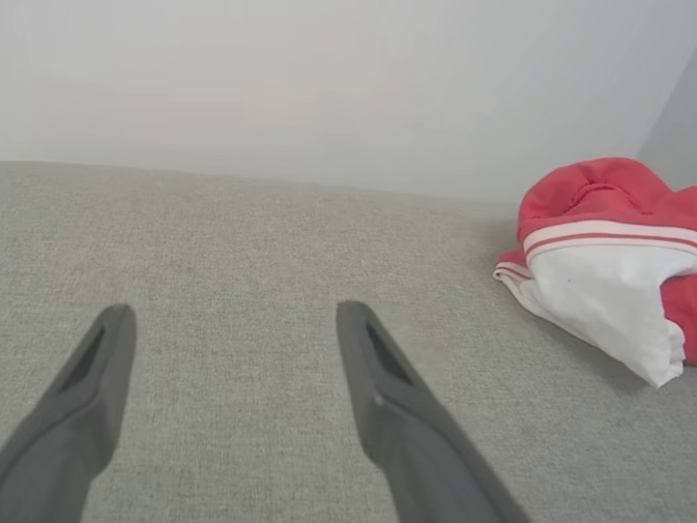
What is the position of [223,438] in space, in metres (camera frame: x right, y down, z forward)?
(-0.058, 0.083, 0.237)

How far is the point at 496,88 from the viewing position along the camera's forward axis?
27.77 inches

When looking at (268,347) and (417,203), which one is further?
(417,203)

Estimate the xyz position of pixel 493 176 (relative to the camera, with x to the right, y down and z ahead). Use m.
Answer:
(0.203, -0.123, 0.787)

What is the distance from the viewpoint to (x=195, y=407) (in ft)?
0.803

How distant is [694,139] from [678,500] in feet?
2.242

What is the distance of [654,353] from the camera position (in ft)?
0.978

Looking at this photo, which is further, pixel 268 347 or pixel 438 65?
pixel 438 65

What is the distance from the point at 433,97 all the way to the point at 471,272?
1.239 ft

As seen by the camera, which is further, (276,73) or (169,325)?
(276,73)

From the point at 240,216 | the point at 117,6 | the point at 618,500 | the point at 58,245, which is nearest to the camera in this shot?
the point at 618,500

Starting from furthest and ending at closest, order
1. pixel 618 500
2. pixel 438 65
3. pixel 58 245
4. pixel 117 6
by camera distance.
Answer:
pixel 438 65, pixel 117 6, pixel 58 245, pixel 618 500

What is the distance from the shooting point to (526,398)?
0.298 metres

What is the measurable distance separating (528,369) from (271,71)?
467mm

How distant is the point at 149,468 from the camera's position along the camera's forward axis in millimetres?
217

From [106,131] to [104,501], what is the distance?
1.758 ft

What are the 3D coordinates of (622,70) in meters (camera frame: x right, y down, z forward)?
(0.354, -0.251, 0.731)

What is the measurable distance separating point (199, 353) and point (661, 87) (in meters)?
0.749

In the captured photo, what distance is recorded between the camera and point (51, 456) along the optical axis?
0.210 ft

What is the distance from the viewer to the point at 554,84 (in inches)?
28.40

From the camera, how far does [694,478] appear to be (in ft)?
0.934

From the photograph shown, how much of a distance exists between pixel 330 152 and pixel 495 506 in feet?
2.177

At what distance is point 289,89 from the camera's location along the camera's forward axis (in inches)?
25.17
